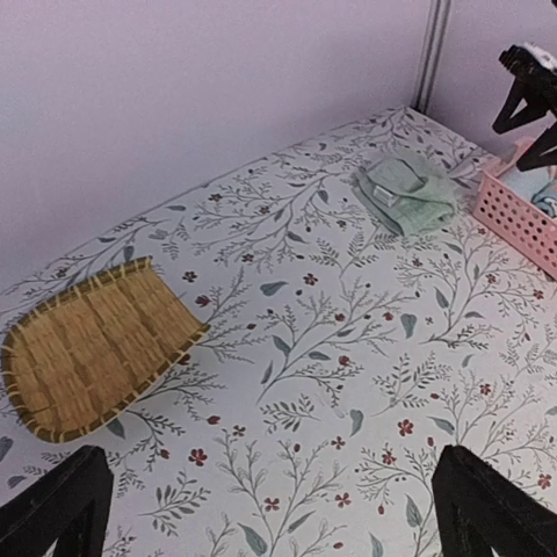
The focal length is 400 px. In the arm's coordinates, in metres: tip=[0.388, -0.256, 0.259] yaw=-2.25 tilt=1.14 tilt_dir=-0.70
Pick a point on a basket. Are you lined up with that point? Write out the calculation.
Basket: pixel (93, 347)
Where the gripper would land if lowered vertically: (261, 527)
Error right in the image ≈ -0.182 m
Error up in the image ≈ 0.168 m
Image right, in the arm's axes = (cos(yaw), sin(yaw)) = (cos(-2.25), sin(-2.25)) = (-0.628, -0.778)
Image up, in the arm's axes = (-sin(yaw), cos(yaw)) = (0.778, -0.628)
Move = error right × image right + error up × image up = -0.182 × (-0.628, -0.778) + 0.168 × (0.778, -0.628) = (0.245, 0.036) m
New position = tip + move = (0.388, -0.256) + (0.245, 0.036) = (0.633, -0.220) m
Length of the move = √(0.245² + 0.036²) = 0.248 m
Lined up (within 0.02 m)? 0.248 ≥ 0.02, so no
